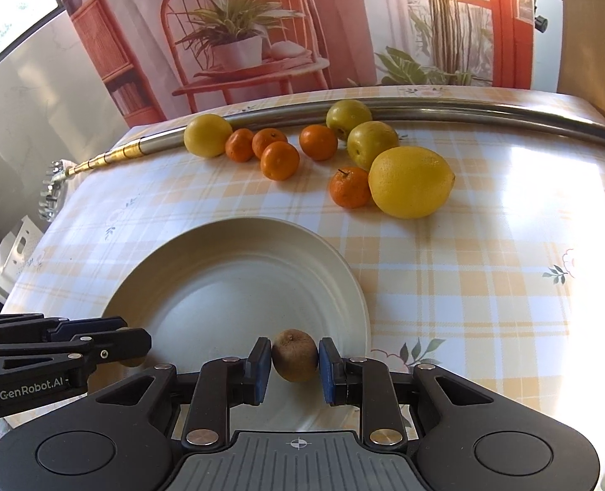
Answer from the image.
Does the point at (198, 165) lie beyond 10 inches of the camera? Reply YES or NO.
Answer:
YES
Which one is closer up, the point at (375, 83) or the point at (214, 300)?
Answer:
point at (214, 300)
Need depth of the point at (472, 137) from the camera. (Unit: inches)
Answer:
11.3
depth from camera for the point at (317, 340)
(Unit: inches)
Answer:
7.1
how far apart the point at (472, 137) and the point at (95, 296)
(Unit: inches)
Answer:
16.7
